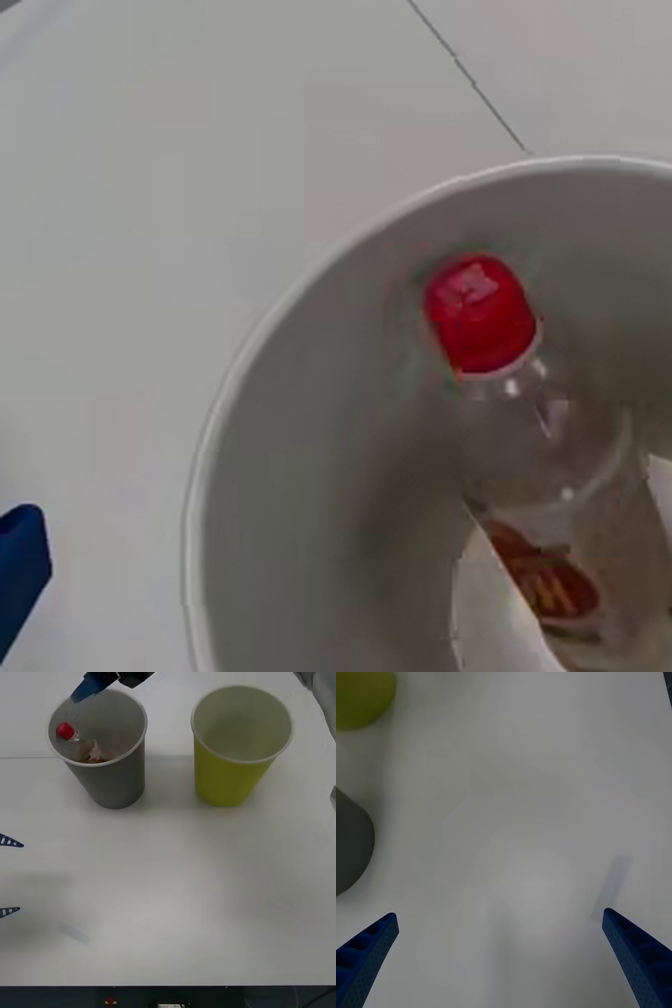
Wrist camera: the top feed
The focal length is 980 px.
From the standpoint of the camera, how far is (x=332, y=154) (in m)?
0.599

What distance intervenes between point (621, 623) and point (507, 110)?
1.053ft

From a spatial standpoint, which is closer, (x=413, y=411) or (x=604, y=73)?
(x=413, y=411)

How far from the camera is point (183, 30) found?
68.4 cm

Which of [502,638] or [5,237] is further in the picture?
[5,237]

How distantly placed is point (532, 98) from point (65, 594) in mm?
380

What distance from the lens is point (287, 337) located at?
0.302 m

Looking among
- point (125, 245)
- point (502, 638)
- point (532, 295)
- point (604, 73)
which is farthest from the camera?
point (125, 245)

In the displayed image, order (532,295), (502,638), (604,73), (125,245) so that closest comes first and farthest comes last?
(532,295)
(502,638)
(604,73)
(125,245)

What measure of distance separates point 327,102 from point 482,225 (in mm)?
334

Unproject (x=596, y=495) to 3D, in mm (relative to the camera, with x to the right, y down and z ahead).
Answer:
(81, 49, 301)

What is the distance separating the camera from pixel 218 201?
2.010 feet

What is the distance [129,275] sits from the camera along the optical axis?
1.995ft

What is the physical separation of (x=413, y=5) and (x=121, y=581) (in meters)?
0.394

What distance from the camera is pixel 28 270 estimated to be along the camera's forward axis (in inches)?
24.87

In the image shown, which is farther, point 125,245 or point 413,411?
point 125,245

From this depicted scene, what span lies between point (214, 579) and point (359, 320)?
93mm

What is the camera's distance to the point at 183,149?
63.8 cm

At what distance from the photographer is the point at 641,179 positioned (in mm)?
279

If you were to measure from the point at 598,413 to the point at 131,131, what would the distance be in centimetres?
44.8

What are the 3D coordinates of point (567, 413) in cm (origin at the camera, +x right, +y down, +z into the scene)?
(7.2, 2.4, 30.0)

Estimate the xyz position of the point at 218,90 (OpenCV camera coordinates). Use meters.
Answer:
(-0.079, -0.166, 0.651)

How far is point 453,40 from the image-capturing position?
604mm
